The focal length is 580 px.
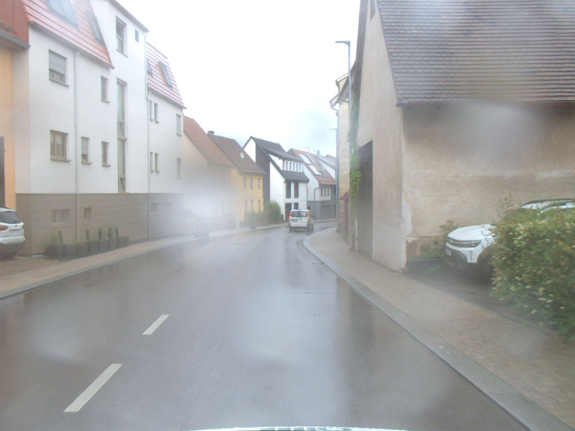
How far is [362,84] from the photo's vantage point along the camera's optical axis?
853 inches

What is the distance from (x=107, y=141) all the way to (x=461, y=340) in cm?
2299

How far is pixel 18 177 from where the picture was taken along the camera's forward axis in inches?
793

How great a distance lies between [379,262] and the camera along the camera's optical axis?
1805 centimetres

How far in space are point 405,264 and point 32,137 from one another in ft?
44.6

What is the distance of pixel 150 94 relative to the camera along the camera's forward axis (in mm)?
32994

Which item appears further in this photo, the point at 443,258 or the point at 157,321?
the point at 443,258

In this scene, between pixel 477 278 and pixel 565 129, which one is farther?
pixel 565 129

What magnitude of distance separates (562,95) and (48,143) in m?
17.1

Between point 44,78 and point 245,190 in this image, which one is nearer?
point 44,78

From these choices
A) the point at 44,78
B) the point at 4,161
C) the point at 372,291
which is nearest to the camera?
the point at 372,291

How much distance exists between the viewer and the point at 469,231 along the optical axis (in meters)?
13.0

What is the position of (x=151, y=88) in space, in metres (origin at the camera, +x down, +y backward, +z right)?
(-6.81, -32.58, -7.71)

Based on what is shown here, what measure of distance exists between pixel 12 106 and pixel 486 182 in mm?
15686

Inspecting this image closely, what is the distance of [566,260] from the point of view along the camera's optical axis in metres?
6.36

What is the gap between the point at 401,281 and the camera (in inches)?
504

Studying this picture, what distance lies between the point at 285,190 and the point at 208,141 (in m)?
24.1

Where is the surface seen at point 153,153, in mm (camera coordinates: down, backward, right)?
(-3505, -34043, -7899)

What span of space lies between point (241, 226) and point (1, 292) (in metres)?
46.3

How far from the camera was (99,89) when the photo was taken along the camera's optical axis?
26.0 meters

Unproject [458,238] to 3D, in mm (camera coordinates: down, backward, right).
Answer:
(491, -13002, 3791)

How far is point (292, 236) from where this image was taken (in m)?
50.4

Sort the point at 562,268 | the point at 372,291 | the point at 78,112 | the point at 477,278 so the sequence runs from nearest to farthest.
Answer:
the point at 562,268 < the point at 372,291 < the point at 477,278 < the point at 78,112
